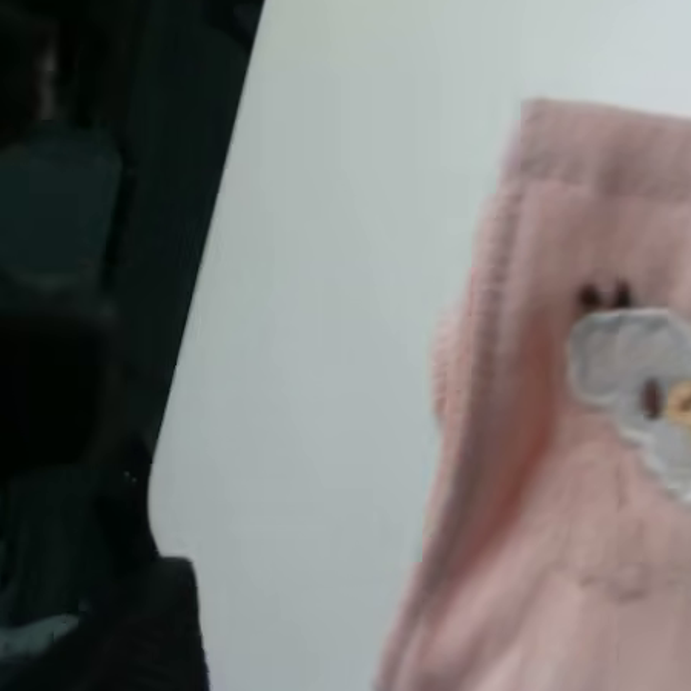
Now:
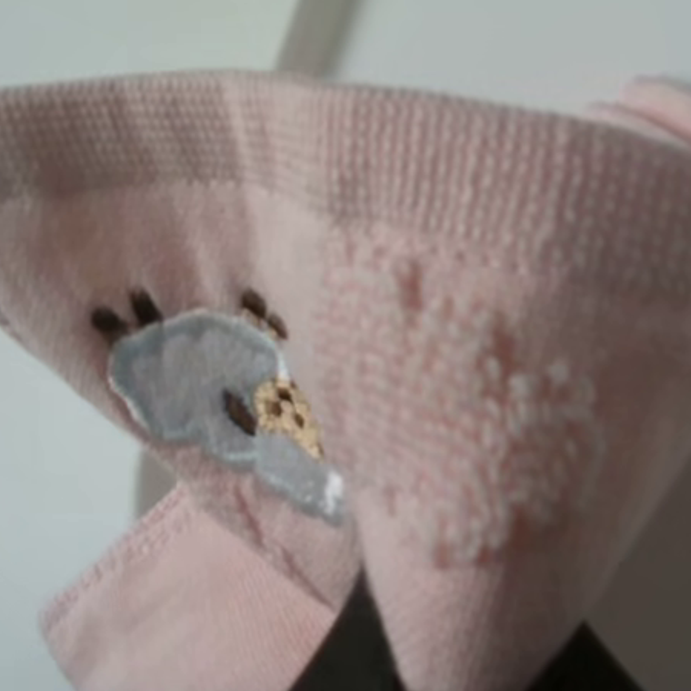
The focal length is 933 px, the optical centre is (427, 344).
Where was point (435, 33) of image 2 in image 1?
out of view
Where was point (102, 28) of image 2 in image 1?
out of view
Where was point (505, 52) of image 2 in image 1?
out of view
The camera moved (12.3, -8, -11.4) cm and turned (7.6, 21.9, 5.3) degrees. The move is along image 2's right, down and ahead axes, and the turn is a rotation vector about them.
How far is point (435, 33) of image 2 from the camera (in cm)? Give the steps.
In image 1: out of view, so can't triangulate
Estimated depth ≈ 21.7 cm
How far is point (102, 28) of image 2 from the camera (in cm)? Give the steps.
In image 1: out of view, so can't triangulate
Estimated depth ≈ 31.1 cm
